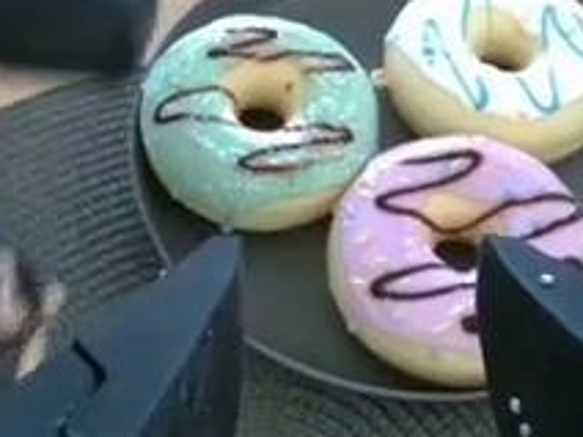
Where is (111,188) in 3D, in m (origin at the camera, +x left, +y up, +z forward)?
(0.066, 0.012, 0.327)

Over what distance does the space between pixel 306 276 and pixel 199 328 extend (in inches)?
8.84

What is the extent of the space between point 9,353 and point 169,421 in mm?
189

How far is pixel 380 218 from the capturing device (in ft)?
0.938

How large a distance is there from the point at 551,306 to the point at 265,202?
0.210 m

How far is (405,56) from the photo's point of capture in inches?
12.71

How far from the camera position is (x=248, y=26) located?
316mm

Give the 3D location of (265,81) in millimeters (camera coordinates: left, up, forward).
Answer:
(9, 48, 308)

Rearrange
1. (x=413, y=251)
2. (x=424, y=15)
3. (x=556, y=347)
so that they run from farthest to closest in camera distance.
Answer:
(x=424, y=15)
(x=413, y=251)
(x=556, y=347)

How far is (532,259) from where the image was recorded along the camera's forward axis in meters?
0.099

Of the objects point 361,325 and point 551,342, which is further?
point 361,325

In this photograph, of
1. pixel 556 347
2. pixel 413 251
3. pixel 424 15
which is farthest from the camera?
pixel 424 15

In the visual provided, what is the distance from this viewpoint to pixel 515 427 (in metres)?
0.095

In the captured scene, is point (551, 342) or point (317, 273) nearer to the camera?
point (551, 342)

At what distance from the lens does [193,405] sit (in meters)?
0.075

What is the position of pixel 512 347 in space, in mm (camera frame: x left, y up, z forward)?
(-23, -13, 94)

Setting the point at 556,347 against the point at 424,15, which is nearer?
the point at 556,347

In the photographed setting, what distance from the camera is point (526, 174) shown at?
0.962 ft

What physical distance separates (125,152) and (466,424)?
156mm

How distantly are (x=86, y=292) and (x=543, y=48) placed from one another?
0.608 ft

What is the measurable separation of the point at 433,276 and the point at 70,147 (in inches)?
5.82

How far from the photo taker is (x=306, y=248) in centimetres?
30.8

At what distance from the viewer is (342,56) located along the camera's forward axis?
0.319 metres
